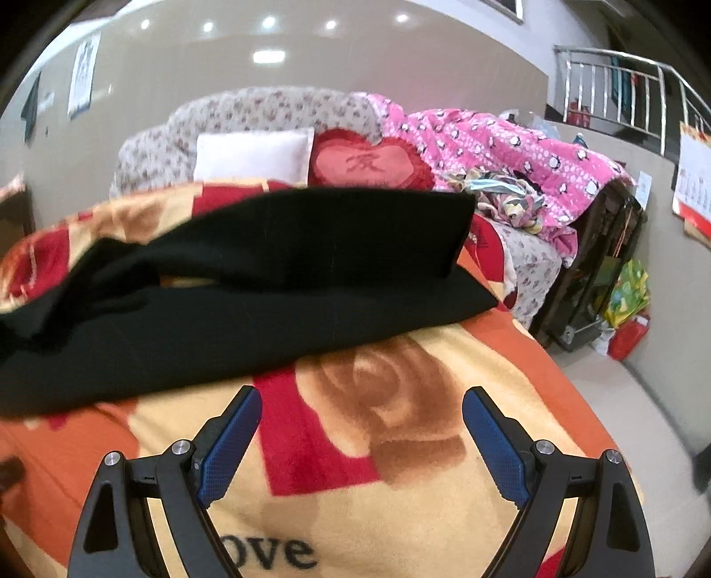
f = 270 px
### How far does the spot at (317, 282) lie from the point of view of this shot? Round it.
Estimated at 24 centimetres.

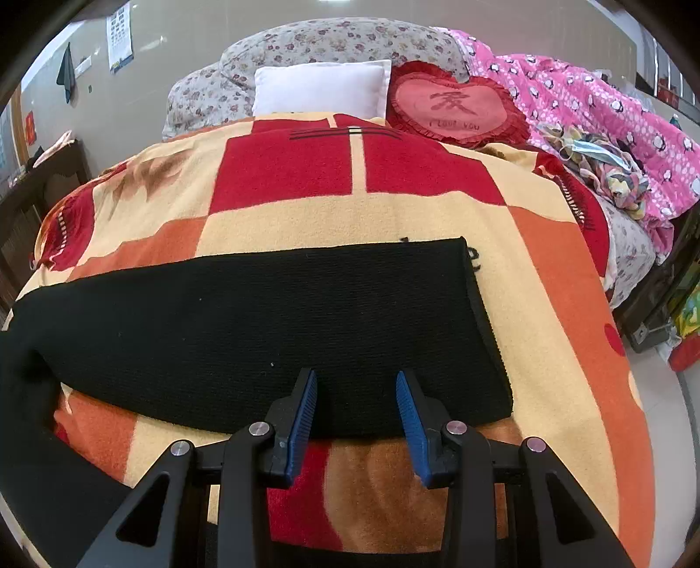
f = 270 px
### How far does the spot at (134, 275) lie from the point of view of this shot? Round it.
Estimated at 16 centimetres.

